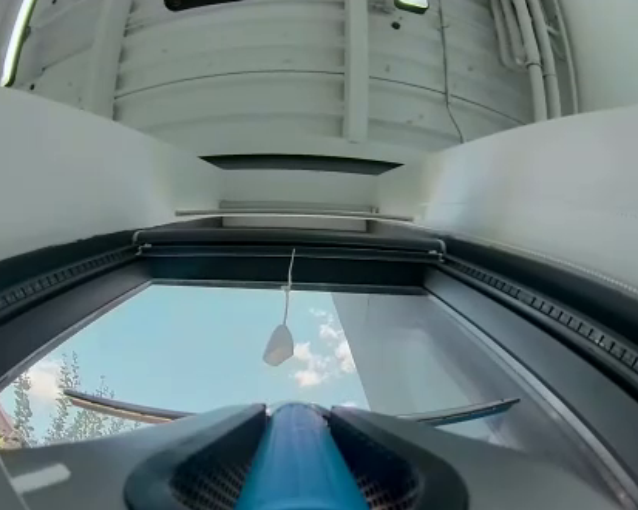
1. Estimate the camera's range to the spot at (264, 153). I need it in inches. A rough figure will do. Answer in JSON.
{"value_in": 47}
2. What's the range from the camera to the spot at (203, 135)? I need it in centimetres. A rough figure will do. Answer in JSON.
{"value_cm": 132}
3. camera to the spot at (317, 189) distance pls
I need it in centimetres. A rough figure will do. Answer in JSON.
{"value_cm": 115}
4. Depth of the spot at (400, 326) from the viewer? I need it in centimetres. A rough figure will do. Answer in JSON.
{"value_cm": 43}
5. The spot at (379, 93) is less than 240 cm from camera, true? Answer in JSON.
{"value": true}
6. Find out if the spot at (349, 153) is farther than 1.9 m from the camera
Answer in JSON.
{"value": false}
